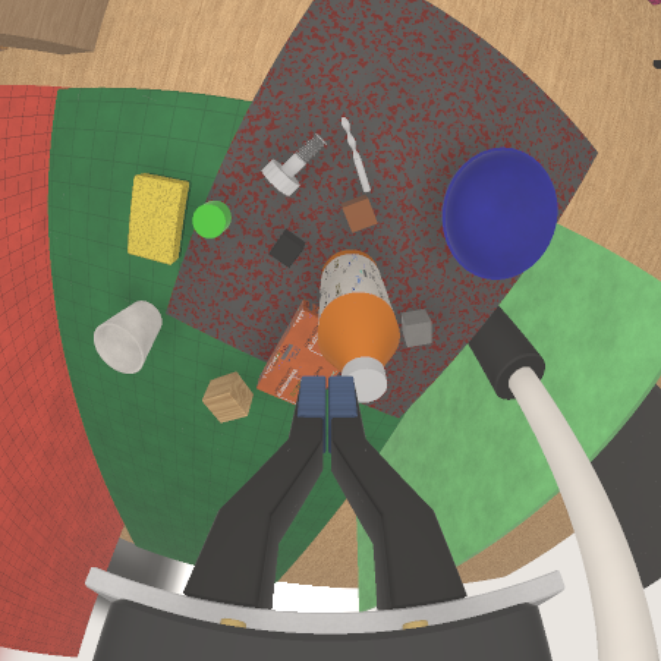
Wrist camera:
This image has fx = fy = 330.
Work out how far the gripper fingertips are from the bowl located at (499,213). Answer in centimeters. 32.1 centimeters
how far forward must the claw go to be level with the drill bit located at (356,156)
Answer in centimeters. 24.9 centimeters
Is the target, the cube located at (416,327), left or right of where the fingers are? right
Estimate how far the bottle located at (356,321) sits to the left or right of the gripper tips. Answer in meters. right: 0.022 meters
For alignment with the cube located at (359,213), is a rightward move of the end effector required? yes
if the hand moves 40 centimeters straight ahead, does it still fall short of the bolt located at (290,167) no
